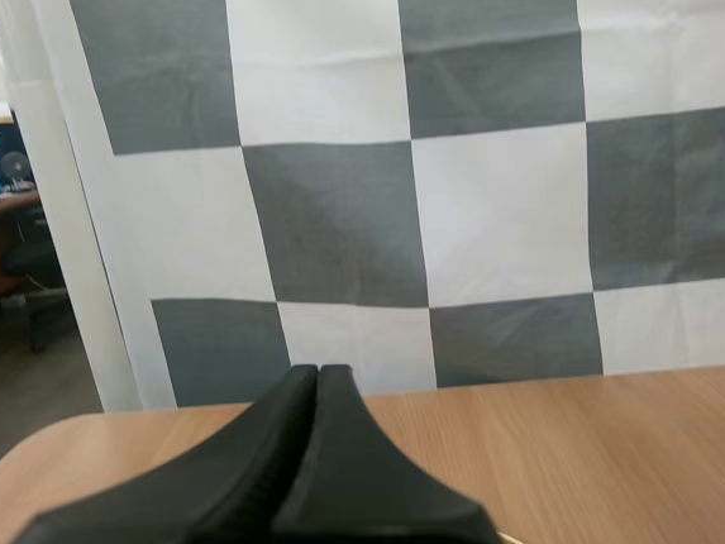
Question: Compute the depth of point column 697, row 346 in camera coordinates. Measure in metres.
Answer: 0.45

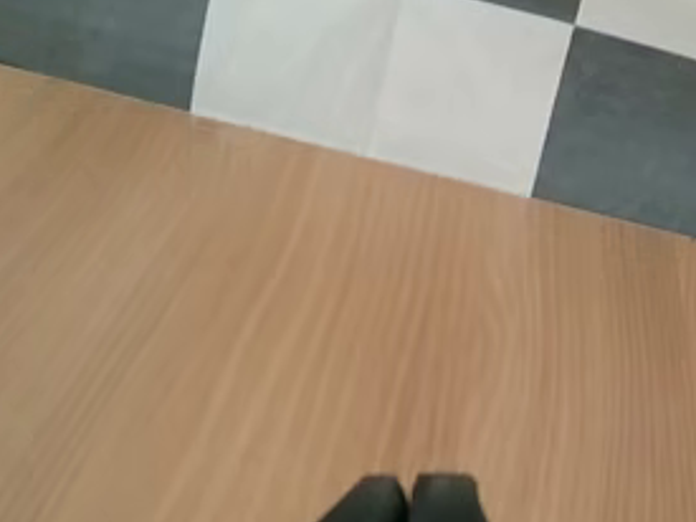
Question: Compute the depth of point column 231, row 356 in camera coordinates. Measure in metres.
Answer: 0.33

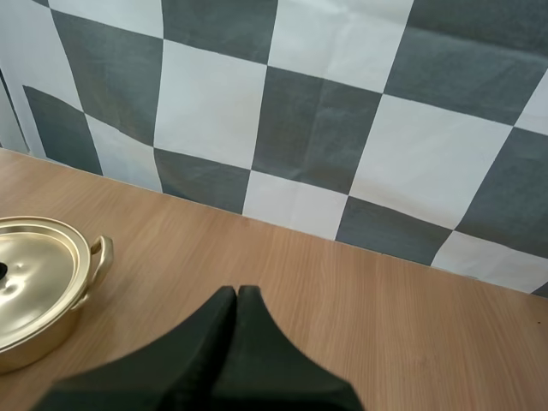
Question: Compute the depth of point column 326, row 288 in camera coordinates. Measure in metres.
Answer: 0.46

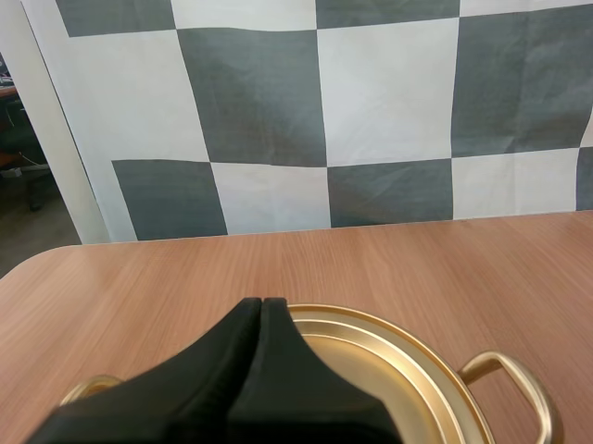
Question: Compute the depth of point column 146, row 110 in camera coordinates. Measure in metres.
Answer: 0.46

